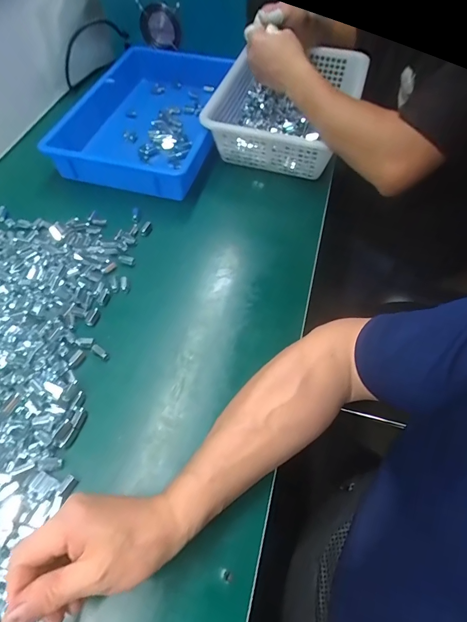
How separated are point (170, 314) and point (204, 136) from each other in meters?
0.295

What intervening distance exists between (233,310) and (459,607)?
350 millimetres

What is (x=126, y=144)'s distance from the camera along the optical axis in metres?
0.655

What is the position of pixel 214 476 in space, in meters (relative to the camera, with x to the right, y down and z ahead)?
(-0.016, 0.142, 0.312)

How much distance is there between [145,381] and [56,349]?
0.368ft

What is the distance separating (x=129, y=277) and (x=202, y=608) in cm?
37.5

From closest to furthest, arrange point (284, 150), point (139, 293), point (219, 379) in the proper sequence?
point (219, 379) → point (139, 293) → point (284, 150)

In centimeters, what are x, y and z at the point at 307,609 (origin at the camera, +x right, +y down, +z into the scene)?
(7.5, 30.0, 36.6)

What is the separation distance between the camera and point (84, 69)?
71.9 cm

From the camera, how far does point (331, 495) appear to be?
1.405ft

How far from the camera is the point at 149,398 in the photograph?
1.356 ft

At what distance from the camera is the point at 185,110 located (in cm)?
70.6

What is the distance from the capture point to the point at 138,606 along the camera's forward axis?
1.041 ft

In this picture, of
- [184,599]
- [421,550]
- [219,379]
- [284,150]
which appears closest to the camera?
[421,550]

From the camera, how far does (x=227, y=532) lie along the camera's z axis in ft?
1.117

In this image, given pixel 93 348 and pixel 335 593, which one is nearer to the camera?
pixel 335 593

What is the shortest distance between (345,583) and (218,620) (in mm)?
117

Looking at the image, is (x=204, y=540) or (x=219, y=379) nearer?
(x=204, y=540)

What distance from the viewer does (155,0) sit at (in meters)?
0.671

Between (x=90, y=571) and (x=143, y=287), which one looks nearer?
(x=90, y=571)

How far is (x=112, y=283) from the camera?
1.613ft

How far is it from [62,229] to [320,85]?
40.8cm

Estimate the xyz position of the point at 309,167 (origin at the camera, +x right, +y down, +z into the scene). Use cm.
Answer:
(12.3, -23.3, 59.1)
